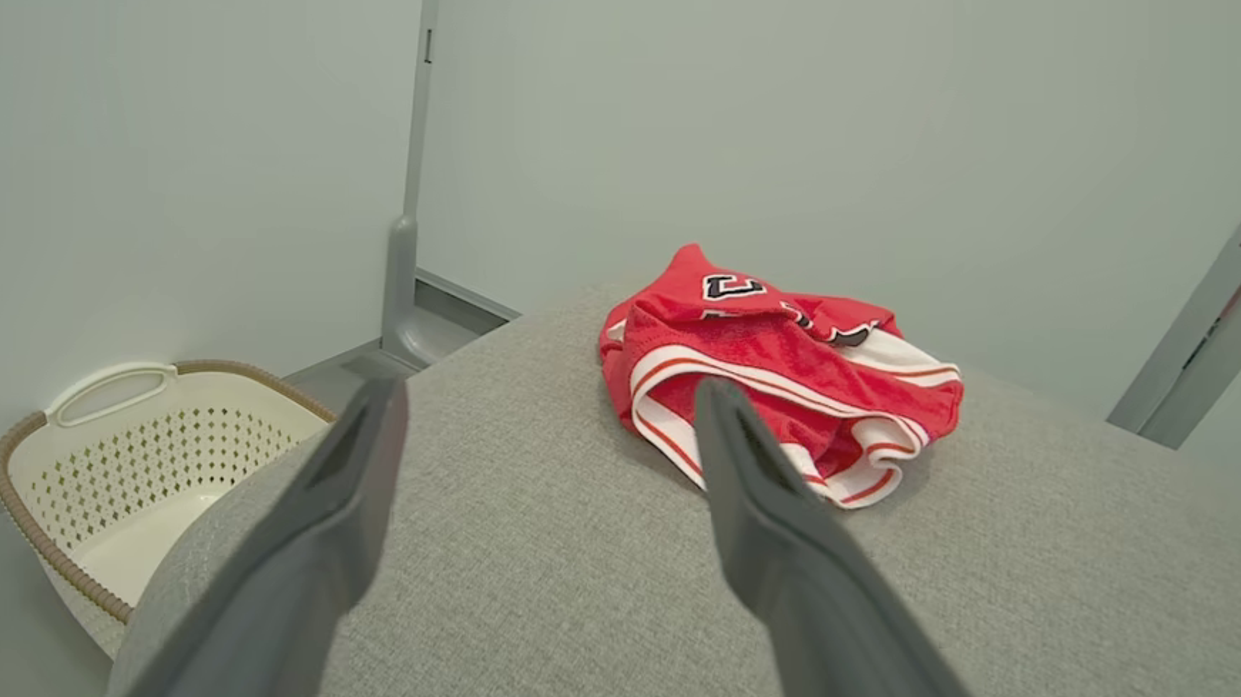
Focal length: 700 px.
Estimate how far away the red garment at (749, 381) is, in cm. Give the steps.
Physical size ≈ 15.4 cm
Endpoints: (602, 332), (927, 442)
Size in the image = √((927 - 602)² + (442 - 332)²) = 343 px
Distance from the camera = focal length · physical size / size in the image = 700 · 15.4 / 343 = 31.4 cm
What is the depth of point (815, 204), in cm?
81.3
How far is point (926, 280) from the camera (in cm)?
78.2
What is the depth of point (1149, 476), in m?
0.387
